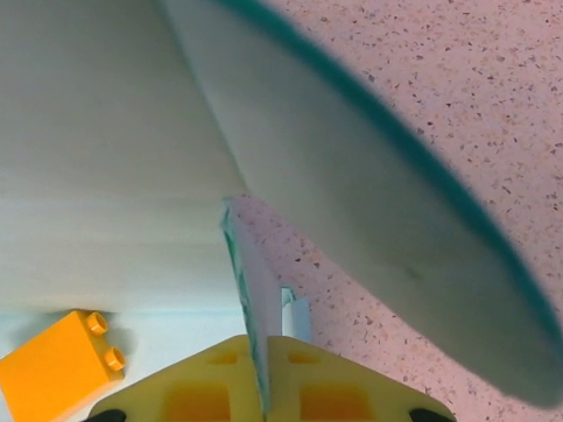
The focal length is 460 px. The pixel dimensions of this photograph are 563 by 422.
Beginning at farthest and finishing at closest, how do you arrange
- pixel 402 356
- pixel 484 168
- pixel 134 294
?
pixel 484 168 > pixel 402 356 > pixel 134 294

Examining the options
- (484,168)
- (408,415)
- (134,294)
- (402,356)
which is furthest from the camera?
(484,168)

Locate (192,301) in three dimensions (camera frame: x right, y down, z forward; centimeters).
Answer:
(-3.5, 3.6, 18.0)

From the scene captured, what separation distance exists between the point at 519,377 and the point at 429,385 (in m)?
0.037

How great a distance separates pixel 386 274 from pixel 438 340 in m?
0.035

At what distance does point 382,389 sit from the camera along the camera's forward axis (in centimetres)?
7.1

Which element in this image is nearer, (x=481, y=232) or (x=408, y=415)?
(x=408, y=415)

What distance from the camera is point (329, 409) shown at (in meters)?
0.074

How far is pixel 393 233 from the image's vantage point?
203 mm

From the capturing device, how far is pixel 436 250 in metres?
0.201

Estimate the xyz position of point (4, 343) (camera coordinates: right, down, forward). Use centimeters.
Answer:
(-11.9, 5.7, 19.0)

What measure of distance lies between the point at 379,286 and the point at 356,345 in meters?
0.027

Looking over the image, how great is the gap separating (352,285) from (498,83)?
127mm

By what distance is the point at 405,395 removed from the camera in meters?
0.069

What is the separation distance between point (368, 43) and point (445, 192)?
8.7 cm

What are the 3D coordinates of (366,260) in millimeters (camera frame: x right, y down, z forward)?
(37, 21, 202)

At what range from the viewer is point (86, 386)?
6.59 inches

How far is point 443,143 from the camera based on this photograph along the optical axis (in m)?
0.221

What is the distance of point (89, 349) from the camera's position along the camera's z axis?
0.172 meters

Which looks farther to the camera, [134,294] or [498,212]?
[498,212]

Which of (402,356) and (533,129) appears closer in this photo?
(402,356)

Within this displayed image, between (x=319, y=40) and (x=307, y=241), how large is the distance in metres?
0.107

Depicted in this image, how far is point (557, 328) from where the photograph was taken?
19.9 centimetres
